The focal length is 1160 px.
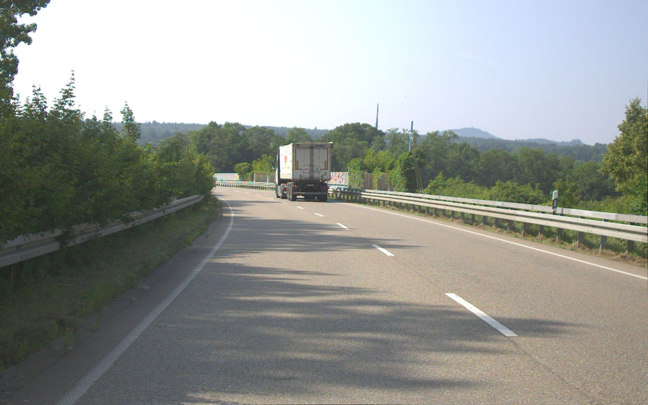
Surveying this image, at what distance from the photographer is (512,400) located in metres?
8.02

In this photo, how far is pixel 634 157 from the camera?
5876 cm

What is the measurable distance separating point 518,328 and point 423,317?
1.32 meters

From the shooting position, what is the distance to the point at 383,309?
13.7m

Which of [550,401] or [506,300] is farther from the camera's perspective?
[506,300]

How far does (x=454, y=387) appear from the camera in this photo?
8598 millimetres

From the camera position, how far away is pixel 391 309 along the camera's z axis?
44.9ft

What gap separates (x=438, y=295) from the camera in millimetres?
15284

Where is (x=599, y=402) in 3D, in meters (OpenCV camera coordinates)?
(1.92, 1.40, 8.00)

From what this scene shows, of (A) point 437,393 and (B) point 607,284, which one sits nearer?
(A) point 437,393

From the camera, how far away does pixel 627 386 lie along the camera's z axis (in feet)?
28.5

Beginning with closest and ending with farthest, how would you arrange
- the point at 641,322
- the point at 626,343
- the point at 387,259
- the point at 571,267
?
the point at 626,343, the point at 641,322, the point at 571,267, the point at 387,259

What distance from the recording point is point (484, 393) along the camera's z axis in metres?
8.38

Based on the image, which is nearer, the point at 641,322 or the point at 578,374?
the point at 578,374

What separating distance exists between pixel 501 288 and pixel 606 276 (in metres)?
3.10

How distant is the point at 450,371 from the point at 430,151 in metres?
69.4

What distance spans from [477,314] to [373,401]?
5.42 meters

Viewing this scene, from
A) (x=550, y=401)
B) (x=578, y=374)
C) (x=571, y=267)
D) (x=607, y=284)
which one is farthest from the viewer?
(x=571, y=267)

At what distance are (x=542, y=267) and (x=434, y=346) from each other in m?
10.5

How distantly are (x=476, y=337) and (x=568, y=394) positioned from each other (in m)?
3.00

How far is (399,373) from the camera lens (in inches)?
363

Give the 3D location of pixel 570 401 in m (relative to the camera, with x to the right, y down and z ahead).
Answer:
(1.72, 1.40, 8.02)

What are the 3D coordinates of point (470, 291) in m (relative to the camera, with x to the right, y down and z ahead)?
(2.05, 1.28, 15.93)
